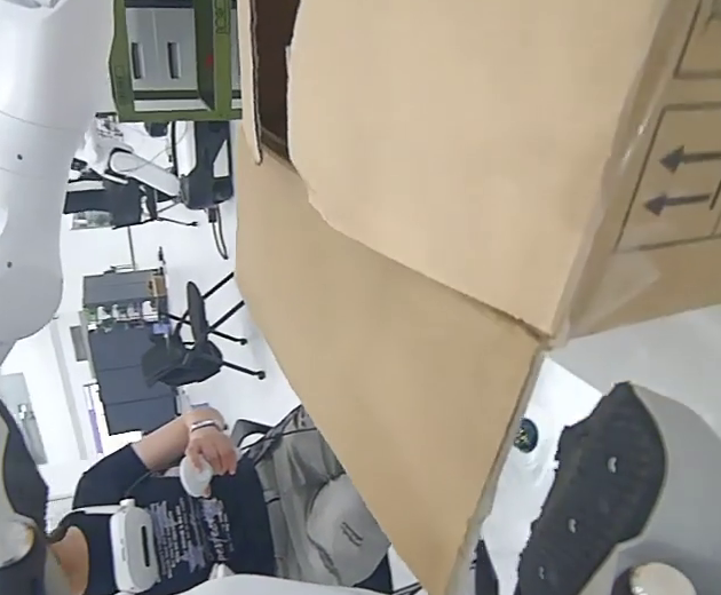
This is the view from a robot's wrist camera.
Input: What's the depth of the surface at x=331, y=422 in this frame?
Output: 278 mm.
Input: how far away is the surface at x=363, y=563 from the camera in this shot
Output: 973 mm.
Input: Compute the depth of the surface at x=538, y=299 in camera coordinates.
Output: 138 mm.
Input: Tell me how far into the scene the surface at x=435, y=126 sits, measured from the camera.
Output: 160 mm.
